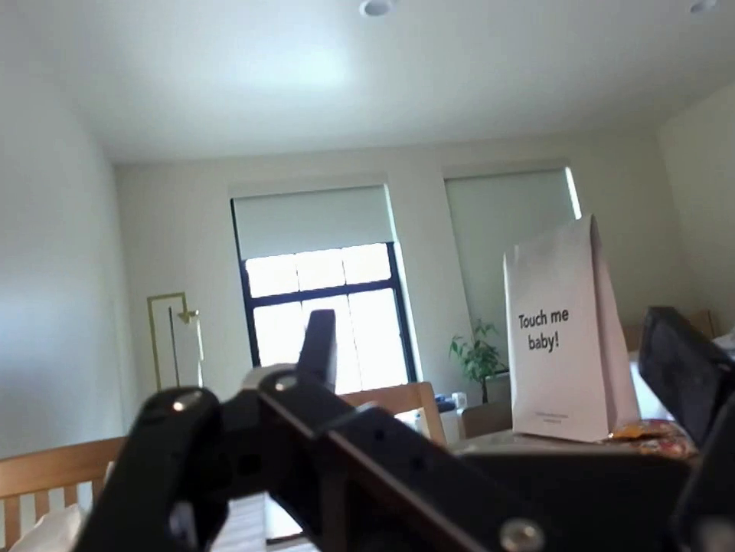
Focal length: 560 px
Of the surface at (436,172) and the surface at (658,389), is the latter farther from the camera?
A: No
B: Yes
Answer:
A
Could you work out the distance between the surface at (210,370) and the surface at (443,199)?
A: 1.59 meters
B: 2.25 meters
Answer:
B
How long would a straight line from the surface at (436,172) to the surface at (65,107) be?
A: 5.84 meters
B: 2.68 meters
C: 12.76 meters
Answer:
B
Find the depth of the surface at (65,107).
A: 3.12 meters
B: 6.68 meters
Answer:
A
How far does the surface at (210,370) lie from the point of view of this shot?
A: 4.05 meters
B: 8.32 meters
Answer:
A
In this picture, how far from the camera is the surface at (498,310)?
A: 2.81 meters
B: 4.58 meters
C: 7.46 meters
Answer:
B
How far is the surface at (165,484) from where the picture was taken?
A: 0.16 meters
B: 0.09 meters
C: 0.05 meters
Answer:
B
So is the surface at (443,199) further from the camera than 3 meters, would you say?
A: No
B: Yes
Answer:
B
